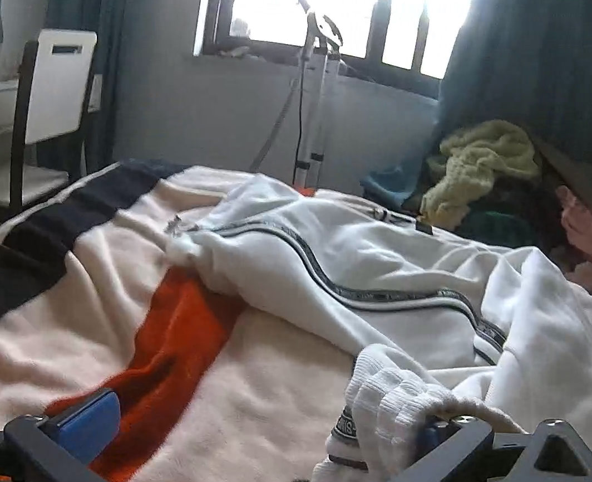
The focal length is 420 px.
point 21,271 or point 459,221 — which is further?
point 459,221

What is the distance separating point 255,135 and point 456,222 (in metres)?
0.939

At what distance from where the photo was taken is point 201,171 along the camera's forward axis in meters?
0.684

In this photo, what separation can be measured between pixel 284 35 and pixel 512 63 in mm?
1013

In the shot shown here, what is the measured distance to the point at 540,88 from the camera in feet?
4.709

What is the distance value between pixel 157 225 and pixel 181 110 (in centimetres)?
147.9

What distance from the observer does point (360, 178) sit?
5.668ft

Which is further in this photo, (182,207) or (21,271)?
(182,207)

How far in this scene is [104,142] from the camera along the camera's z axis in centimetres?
179.8

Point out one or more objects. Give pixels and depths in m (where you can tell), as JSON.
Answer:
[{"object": "thin stand", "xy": [315, 100], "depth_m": 1.566}, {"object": "striped blanket", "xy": [49, 340], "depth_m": 0.294}, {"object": "white garment", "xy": [383, 262], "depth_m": 0.466}, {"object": "teal curtain", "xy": [578, 45]}]

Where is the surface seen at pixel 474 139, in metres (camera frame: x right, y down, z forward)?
(0.671, -0.390, 1.426)

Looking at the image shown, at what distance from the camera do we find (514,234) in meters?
1.208

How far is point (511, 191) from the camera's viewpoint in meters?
1.257

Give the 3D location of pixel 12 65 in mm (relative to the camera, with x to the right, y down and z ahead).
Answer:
(-1233, -848, 1436)

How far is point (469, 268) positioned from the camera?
463mm

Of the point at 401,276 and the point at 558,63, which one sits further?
the point at 558,63

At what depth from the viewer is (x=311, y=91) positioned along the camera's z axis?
1.561 metres

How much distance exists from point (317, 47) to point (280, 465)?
1.443m
